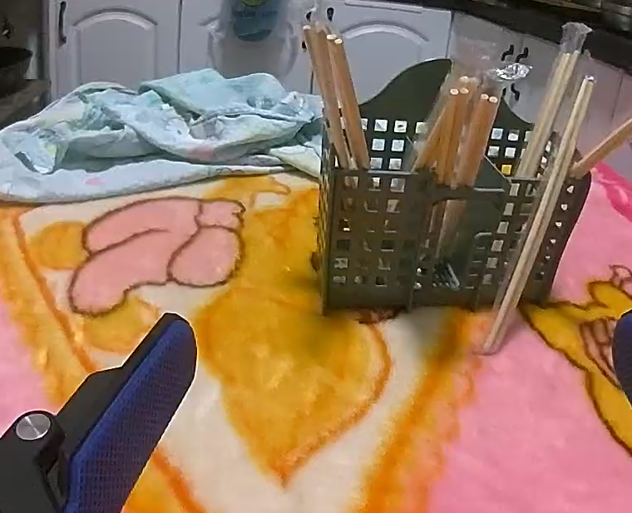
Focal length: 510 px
Pick the nearer of the blanket at (249,452) and the spot at pixel (303,310). -> The blanket at (249,452) is the nearer one.
How far is the spot at pixel (283,449) from where the picture was taken in centimeters? -> 25.2cm.
What's the range from the camera to the spot at pixel (237,1) in centimeters? -> Looks like 128.9cm.
depth check: the spot at pixel (74,146) vs the spot at pixel (76,323), which is farther -> the spot at pixel (74,146)
Which of the spot at pixel (268,195) and the spot at pixel (370,41) is at the greater distance from the camera? -> the spot at pixel (370,41)
Could you tell me how far apart the spot at pixel (268,195) and the blanket at (249,452) really are in centimeters? -> That's roughly 28.9cm.
